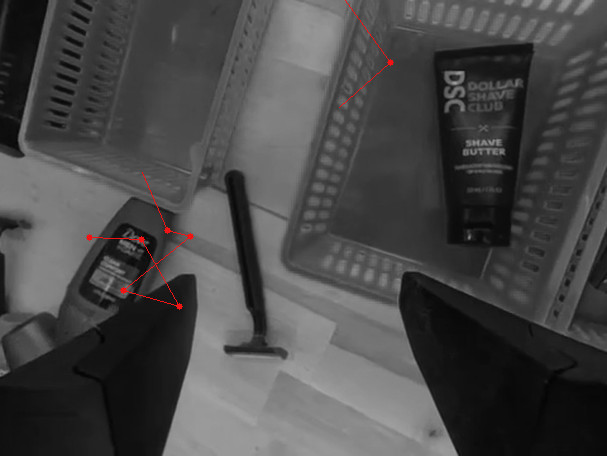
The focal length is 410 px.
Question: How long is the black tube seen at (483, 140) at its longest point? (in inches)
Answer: I'd say 4.0 inches.

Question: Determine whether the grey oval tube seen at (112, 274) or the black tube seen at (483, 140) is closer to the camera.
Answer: Looks like the black tube.

